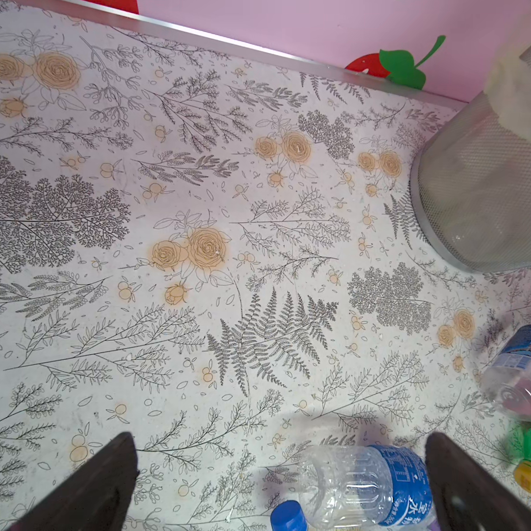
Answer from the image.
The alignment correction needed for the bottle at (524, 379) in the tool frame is 29.9 centimeters right and 18.8 centimeters down.
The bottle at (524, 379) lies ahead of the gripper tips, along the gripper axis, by 21.5 centimeters.
